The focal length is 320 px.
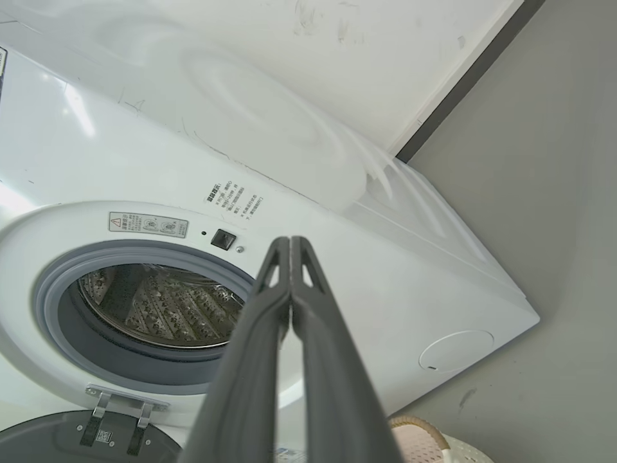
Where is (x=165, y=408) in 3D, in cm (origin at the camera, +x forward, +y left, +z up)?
(56.9, 26.6, -32.9)

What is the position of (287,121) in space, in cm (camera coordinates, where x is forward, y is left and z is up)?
(49.5, 3.3, 17.4)

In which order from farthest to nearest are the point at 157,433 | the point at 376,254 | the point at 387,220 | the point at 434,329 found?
the point at 157,433, the point at 434,329, the point at 387,220, the point at 376,254

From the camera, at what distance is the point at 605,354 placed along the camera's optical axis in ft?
1.374

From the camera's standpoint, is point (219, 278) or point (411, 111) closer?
point (219, 278)

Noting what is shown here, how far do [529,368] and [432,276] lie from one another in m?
0.254

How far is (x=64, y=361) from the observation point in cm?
47.2

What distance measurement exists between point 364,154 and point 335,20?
352 mm

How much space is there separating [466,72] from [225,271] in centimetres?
82.0

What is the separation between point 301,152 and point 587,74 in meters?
0.583

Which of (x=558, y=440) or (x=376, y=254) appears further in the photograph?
(x=558, y=440)

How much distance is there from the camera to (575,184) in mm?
537

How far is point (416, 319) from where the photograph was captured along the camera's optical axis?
1.448 ft

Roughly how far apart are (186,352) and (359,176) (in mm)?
464

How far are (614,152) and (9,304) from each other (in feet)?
2.981

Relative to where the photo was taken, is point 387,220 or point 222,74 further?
point 222,74

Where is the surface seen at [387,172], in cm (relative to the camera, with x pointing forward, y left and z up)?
(64.5, -15.6, 11.9)

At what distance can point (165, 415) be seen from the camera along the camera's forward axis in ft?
1.883

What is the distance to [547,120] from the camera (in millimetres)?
629

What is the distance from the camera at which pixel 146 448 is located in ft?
1.688

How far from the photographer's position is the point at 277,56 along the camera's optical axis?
775 millimetres

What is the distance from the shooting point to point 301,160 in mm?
390

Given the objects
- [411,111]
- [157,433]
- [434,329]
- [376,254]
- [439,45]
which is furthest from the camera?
[411,111]
